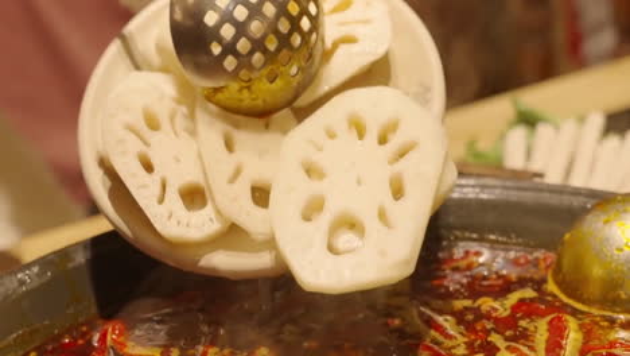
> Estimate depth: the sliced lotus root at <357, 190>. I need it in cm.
48 cm, roughly.
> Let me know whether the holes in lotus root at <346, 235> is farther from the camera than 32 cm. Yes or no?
Yes
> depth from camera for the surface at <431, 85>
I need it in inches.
The camera is 22 in from the surface at <431, 85>.
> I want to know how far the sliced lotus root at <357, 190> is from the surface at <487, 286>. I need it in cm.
It's about 11 cm.
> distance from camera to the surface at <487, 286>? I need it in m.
Around 0.57 m.
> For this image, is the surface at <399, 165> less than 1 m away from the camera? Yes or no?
Yes
